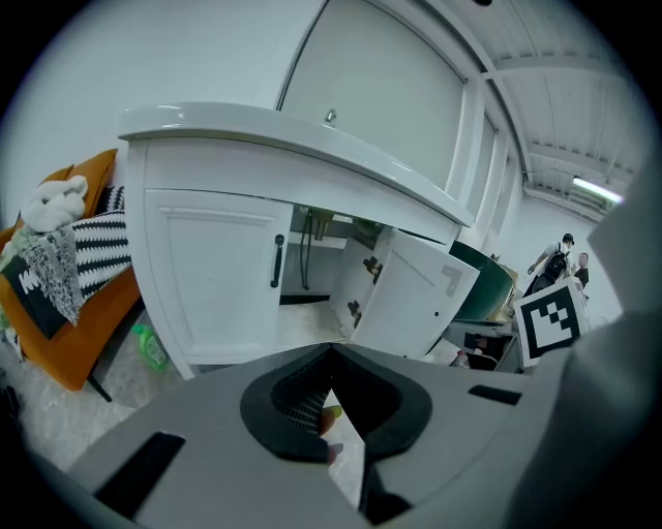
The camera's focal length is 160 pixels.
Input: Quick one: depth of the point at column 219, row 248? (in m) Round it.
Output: 0.27 metres
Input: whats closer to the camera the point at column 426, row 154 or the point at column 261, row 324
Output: The point at column 261, row 324
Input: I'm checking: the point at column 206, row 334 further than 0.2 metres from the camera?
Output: Yep
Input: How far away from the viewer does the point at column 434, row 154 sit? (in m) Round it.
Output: 1.06 metres
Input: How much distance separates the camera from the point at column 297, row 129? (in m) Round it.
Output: 0.20 metres
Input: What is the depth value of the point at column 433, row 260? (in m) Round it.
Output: 0.30 metres
